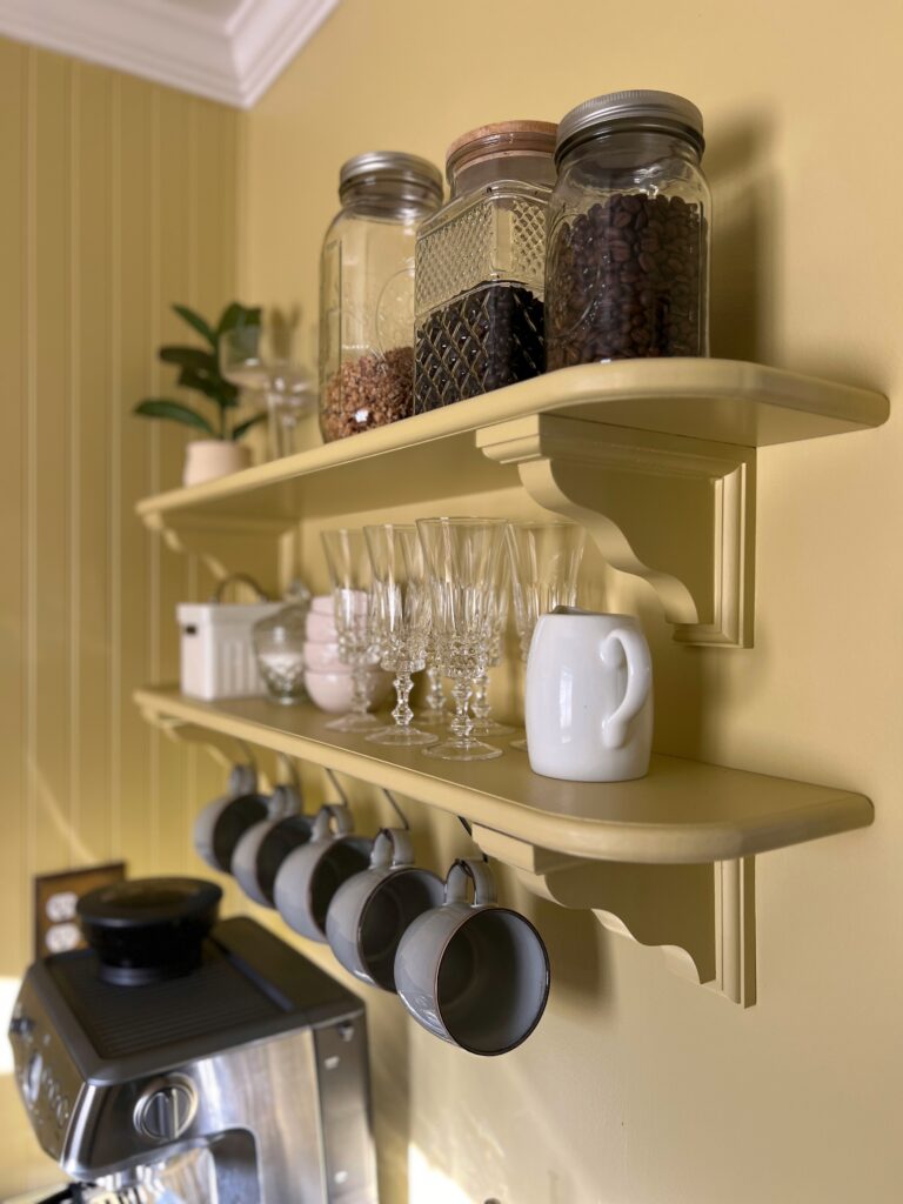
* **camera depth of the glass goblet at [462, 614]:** 37 in
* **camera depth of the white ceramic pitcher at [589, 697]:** 33 in
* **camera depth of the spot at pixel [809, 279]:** 34 in
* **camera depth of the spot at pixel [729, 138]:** 36 in
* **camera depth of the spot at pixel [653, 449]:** 32 in
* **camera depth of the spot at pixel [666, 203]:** 32 in
